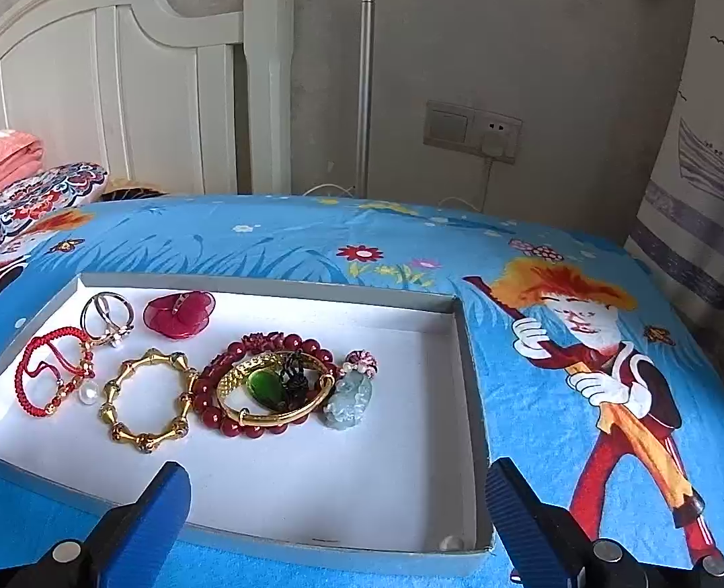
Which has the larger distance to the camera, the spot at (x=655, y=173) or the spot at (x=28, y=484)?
The spot at (x=655, y=173)
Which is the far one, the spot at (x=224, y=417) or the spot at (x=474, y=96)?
The spot at (x=474, y=96)
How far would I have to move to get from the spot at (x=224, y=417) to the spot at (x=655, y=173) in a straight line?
587 mm
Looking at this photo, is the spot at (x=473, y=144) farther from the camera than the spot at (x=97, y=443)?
Yes
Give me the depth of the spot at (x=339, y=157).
800 mm
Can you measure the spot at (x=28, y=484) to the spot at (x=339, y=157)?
763 mm
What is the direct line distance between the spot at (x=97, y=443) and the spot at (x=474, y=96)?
741 mm
